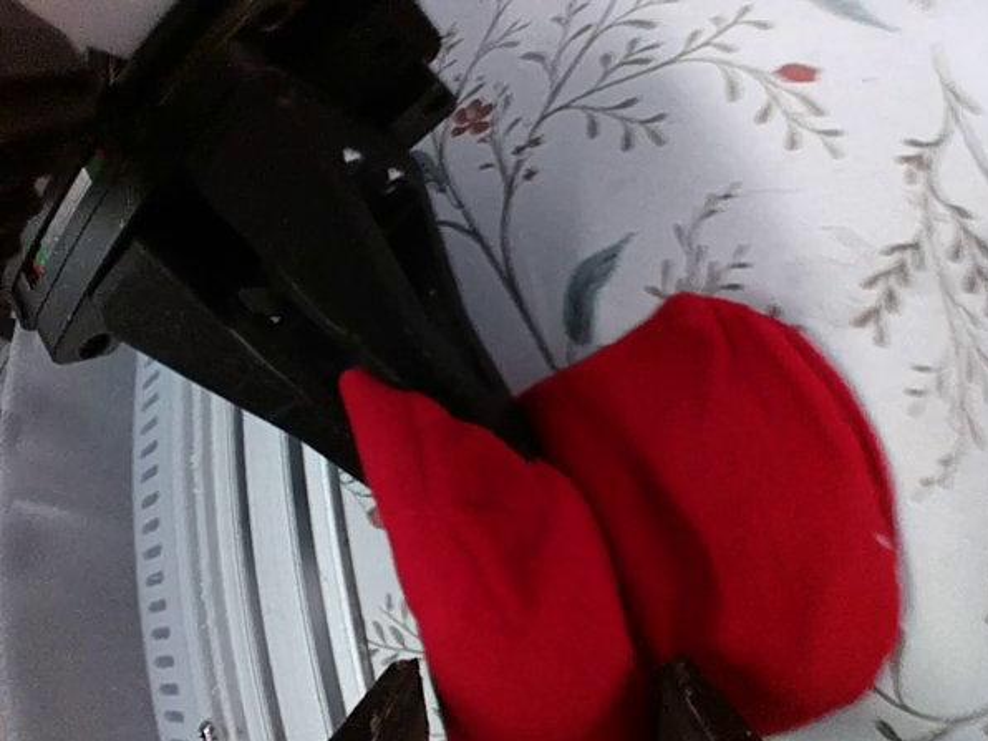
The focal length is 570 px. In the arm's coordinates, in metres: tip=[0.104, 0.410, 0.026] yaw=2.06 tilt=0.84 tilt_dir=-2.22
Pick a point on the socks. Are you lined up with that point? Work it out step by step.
Socks: at (713, 498)
Going straight down, the gripper lands at: (540, 682)
Gap right in the image ≈ 0.031 m
Gap up in the image ≈ 0.032 m
Image right, in the arm's axes = (cos(yaw), sin(yaw)) = (cos(2.06), sin(2.06)) = (-0.470, 0.883)
Image up, in the arm's axes = (-sin(yaw), cos(yaw)) = (-0.883, -0.470)
Move = gap right × image right + gap up × image up = 0.031 × (-0.470, 0.883) + 0.032 × (-0.883, -0.470) = (-0.043, 0.012) m
New position = tip + move = (0.104, 0.410) + (-0.043, 0.012) = (0.061, 0.422) m
Distance to move = √((-0.043)² + 0.012²) = 0.045 m
Lined up (within 0.02 m)? 0.045 ≥ 0.02, so no
